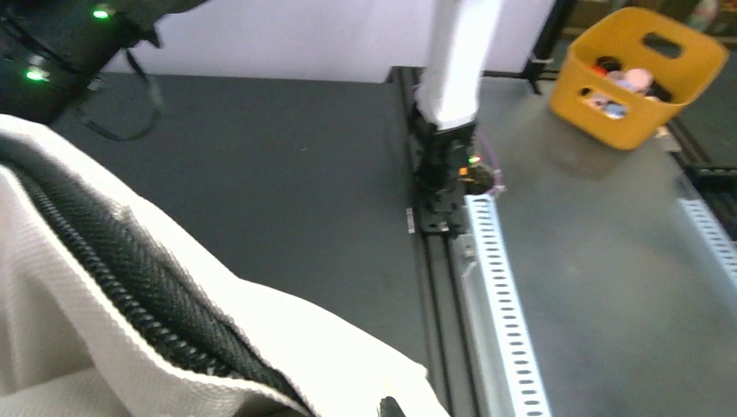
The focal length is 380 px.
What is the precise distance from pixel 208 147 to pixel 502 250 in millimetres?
484

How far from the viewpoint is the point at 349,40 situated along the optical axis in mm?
722

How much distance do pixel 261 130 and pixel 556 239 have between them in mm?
503

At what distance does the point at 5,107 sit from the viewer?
0.783 ft

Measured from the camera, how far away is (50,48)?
0.770 feet

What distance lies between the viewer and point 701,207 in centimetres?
62.7

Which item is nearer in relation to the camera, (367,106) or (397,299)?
(397,299)

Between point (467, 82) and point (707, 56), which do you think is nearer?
point (467, 82)

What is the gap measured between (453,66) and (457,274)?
267mm

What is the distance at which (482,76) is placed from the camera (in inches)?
31.10

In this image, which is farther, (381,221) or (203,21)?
(203,21)

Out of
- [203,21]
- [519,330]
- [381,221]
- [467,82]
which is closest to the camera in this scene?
[467,82]

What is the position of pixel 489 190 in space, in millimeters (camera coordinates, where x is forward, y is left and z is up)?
(603, -188, 33)

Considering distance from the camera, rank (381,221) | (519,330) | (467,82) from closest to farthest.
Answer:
(467,82) → (519,330) → (381,221)

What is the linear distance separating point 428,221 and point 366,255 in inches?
4.12

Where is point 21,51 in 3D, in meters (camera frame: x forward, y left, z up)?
(0.231, 0.216, 0.098)

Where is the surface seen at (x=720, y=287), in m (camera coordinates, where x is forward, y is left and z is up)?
(0.537, -0.500, -0.110)

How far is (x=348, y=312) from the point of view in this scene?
46.8 centimetres

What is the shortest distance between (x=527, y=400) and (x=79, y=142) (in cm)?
73.8

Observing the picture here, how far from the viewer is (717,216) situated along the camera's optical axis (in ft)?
2.022

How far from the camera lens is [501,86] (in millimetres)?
775

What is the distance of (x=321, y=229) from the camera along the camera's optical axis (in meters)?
0.536

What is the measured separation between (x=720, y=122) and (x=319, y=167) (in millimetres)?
815
